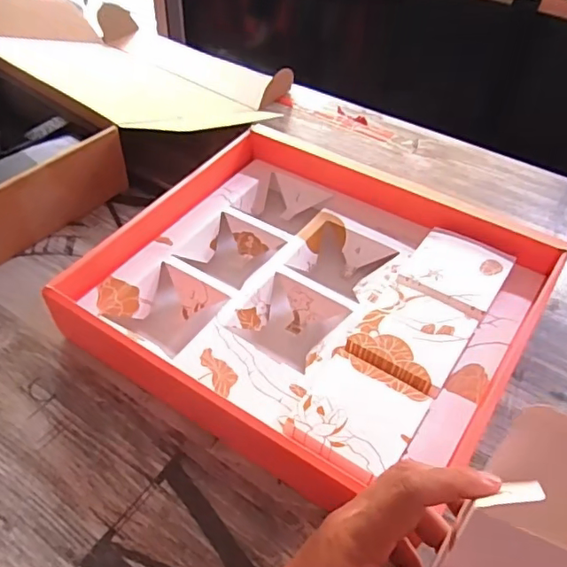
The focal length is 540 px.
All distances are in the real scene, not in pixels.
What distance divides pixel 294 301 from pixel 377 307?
8.3cm

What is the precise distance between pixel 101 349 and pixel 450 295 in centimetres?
33.4

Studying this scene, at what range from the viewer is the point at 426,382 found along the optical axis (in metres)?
0.442

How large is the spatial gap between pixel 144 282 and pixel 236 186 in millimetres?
177

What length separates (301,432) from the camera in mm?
405

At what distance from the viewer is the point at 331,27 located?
6.480ft

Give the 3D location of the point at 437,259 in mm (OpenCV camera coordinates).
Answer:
(147, -20, 539)

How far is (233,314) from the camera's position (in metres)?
0.492

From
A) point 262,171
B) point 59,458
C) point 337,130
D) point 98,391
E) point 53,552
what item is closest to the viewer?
point 53,552

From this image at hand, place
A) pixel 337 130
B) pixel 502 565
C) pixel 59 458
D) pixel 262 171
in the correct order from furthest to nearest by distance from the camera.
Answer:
pixel 337 130 > pixel 262 171 > pixel 59 458 > pixel 502 565

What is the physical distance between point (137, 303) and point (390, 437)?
270 mm

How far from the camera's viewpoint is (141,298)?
523 mm

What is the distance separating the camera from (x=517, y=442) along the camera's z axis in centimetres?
29.7

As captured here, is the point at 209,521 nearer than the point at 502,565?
No

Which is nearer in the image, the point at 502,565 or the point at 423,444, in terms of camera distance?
the point at 502,565

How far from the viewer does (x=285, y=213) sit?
653 millimetres

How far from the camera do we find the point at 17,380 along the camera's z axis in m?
0.483

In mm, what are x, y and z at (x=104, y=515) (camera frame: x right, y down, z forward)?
(-142, 185, 402)

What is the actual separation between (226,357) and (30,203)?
0.303 metres

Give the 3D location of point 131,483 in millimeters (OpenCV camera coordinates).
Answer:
(-126, 166, 422)

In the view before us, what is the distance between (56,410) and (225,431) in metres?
0.155

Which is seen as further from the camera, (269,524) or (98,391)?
(98,391)

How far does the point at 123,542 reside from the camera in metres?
0.389
